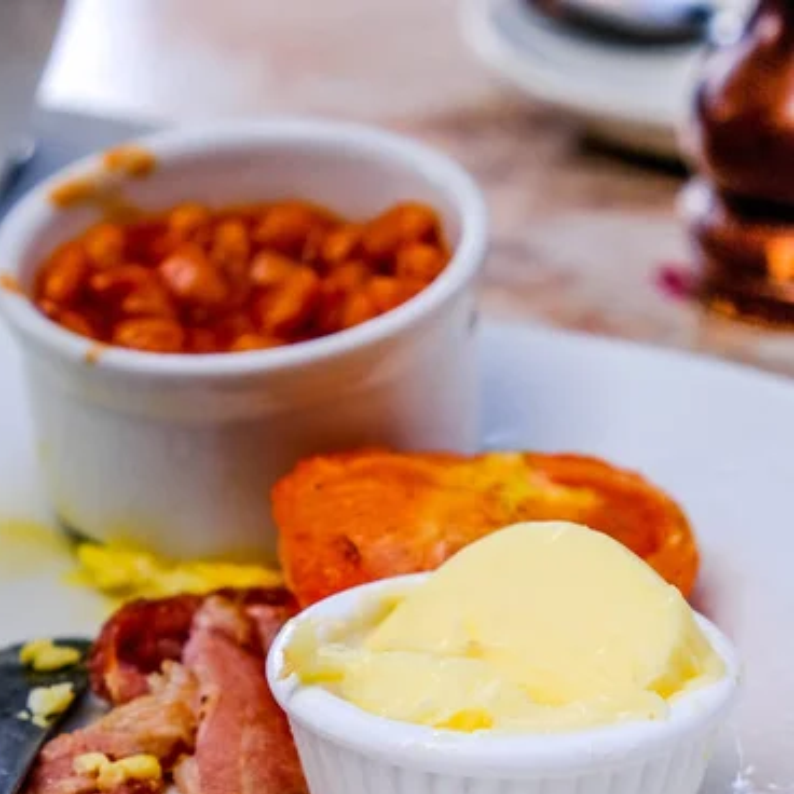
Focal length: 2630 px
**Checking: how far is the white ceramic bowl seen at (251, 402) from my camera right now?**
Depth: 490 mm.

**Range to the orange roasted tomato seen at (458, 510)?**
Roughly 464 mm.

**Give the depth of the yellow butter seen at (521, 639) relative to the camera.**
Close to 402 mm.

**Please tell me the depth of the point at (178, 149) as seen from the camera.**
It's about 546 mm away.

